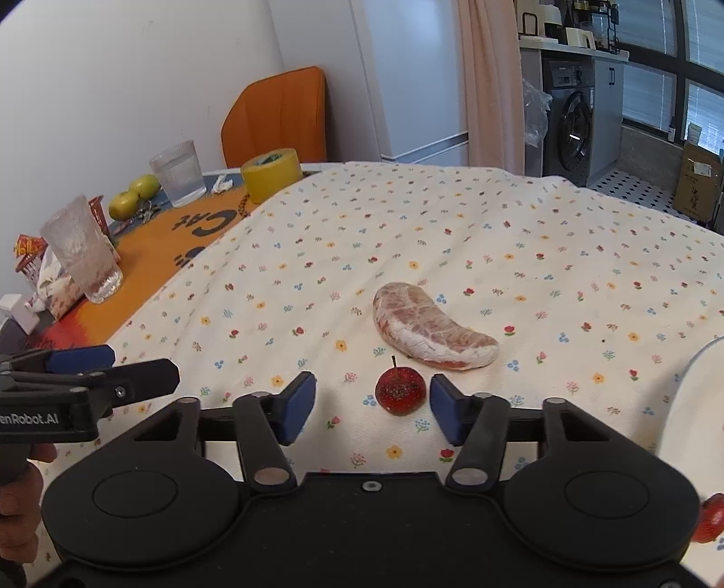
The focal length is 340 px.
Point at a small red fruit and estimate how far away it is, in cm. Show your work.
Location: (401, 390)
Endpoints: (380, 376), (421, 404)
Apparent size = sqrt((421 - 380)^2 + (404 - 376)^2) = 50 px
Actual size ≈ 2.5 cm
Distance = focal length * actual size / apparent size = 340 * 2.5 / 50 = 17.0 cm
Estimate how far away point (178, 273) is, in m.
0.304
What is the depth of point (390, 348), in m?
0.203
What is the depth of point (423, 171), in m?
0.393
